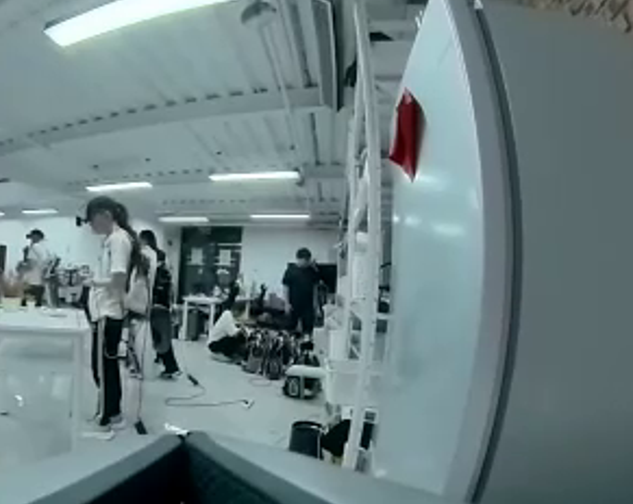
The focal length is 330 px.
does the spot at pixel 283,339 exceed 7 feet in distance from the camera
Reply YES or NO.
YES
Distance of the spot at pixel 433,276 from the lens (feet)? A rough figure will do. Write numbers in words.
Two feet
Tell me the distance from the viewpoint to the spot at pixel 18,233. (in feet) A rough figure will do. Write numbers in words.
Ten feet
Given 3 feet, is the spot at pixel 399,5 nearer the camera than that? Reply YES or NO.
NO
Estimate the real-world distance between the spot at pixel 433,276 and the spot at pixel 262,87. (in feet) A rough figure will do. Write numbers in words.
Ten feet
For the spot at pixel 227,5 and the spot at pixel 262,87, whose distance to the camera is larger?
The spot at pixel 262,87
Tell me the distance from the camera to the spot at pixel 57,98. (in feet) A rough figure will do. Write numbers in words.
Eight feet
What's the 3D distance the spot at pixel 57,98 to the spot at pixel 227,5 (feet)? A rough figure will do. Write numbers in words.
Seven feet
